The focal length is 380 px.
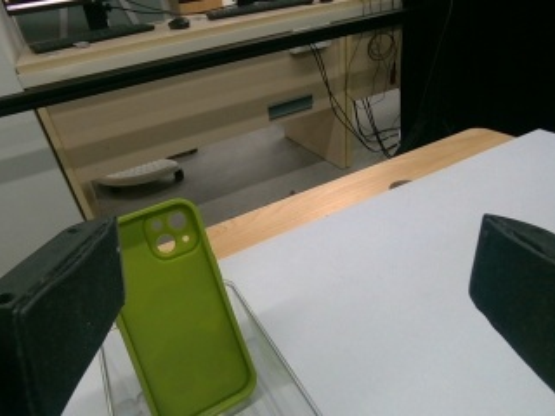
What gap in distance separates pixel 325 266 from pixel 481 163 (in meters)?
0.300

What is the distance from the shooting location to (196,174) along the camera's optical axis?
6.555 feet

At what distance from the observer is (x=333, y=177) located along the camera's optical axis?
182.5 centimetres

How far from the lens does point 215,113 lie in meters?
1.440

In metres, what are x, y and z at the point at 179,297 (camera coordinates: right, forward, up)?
(-0.070, 0.265, -0.064)

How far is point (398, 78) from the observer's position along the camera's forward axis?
5.848 feet

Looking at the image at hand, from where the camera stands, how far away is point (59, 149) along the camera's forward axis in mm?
1213

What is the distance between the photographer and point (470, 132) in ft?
2.222

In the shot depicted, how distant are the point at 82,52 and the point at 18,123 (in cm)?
29.6

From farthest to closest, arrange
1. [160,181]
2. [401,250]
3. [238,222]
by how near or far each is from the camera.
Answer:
1. [160,181]
2. [238,222]
3. [401,250]

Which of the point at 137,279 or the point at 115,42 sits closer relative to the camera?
the point at 137,279

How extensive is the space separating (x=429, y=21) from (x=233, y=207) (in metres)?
1.039

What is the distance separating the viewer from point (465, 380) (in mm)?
280

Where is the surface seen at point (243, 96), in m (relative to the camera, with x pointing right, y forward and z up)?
(-0.135, 1.459, 0.436)

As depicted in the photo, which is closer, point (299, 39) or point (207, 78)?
point (299, 39)

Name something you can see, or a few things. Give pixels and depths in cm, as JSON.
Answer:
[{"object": "phone", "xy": [184, 312], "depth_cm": 26.6}, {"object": "black rail", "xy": [150, 73], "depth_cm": 96.3}, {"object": "wooden desk", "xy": [235, 96], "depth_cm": 144.1}, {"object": "tray", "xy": [274, 359], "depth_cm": 30.9}]

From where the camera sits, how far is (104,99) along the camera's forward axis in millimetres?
1223

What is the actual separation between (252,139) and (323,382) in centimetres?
209.5
